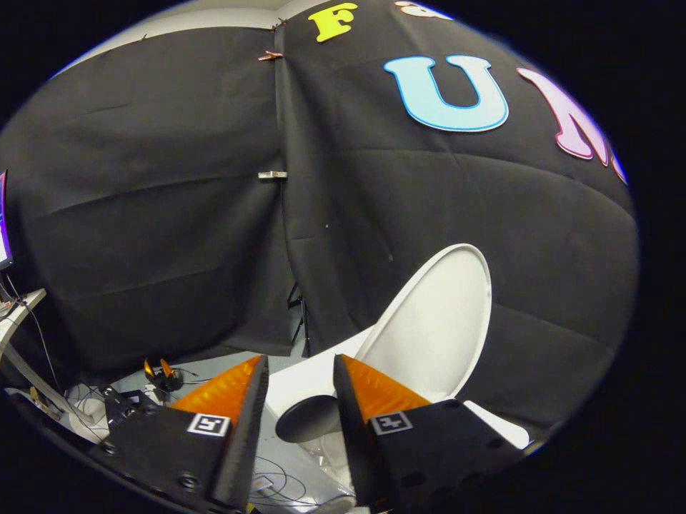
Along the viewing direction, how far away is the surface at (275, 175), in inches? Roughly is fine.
33 inches.

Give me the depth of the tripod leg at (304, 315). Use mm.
1058 millimetres.

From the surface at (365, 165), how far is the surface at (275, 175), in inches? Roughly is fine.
15 inches.

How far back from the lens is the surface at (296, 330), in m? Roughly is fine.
1.18 metres.

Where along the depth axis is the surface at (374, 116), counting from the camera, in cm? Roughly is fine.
60 centimetres.

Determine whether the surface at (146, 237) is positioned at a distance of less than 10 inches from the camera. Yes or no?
No.

